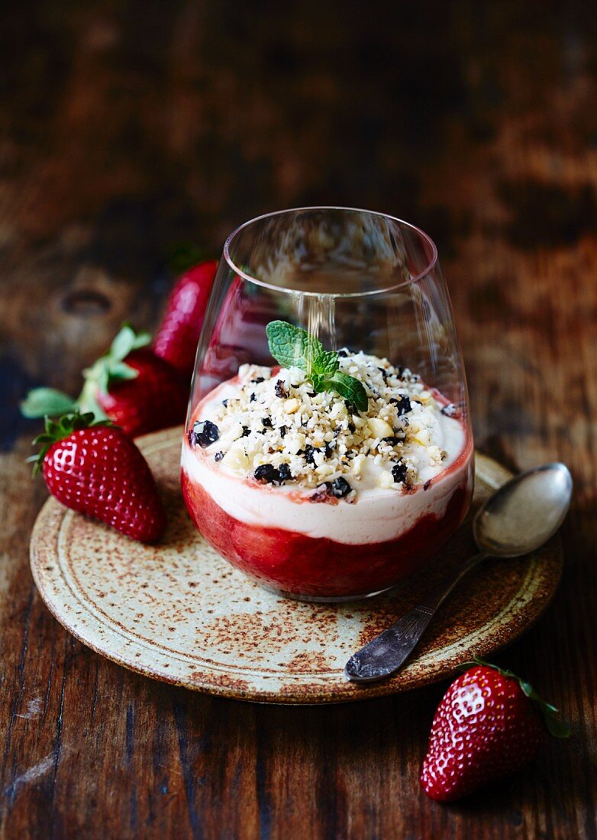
Question: will need to grip the fresh strawberry at (122, 389), how wide is it
Measure in mm.
Answer: ~42 mm.

Question: how long the stemless wine glass in real life
Measure in mm.
Answer: ~124 mm.

Question: I'm about to grab the stemless wine glass. How wide is it, in mm?
Answer: ~88 mm.

Question: Estimate the physical length of the mint sprig from the picture. Measure in mm.
Answer: ~41 mm.

